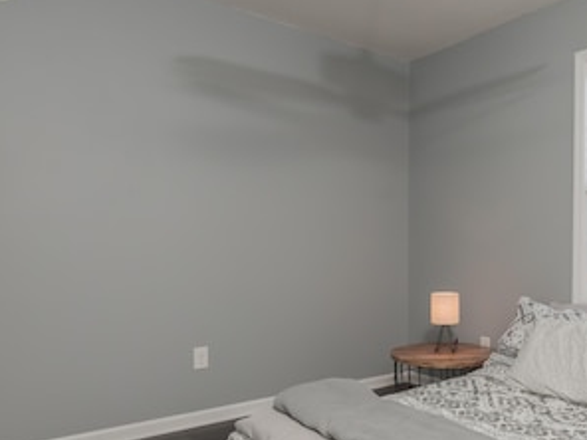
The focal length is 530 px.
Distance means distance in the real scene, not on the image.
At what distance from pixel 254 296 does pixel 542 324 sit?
201cm

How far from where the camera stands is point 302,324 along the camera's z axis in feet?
12.8

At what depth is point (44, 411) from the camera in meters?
3.17

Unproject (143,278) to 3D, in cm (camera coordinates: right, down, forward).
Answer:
(-83, 37, 345)

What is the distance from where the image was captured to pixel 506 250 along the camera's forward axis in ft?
11.1

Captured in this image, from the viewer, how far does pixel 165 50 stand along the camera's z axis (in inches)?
141

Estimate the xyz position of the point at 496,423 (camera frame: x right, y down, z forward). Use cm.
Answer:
(77, 78, 183)

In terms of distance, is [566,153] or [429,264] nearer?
[566,153]

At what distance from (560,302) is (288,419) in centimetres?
192

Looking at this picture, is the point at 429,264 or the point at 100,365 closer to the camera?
the point at 100,365

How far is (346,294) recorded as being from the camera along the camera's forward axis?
4.07m

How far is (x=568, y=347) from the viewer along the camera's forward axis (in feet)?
7.04

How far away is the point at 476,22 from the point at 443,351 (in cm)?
224

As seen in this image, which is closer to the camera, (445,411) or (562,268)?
(445,411)

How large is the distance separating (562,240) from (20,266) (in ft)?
9.92

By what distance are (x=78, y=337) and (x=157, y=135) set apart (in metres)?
1.25

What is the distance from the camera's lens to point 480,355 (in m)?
3.07

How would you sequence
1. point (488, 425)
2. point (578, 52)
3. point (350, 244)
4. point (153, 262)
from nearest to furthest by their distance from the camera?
point (488, 425) < point (578, 52) < point (153, 262) < point (350, 244)

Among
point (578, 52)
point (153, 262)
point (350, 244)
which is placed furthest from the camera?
point (350, 244)

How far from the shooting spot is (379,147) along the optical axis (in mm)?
4265

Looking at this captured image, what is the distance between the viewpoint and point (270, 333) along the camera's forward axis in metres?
3.78

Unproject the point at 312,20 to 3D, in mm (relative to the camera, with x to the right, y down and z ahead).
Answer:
(181, -1346, 3828)

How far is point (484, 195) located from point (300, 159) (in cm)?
135
